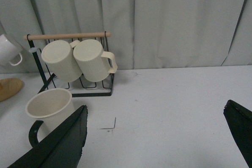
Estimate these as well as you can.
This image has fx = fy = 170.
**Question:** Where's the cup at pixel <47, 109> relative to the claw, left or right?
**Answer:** left

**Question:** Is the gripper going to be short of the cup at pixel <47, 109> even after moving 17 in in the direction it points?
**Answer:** no

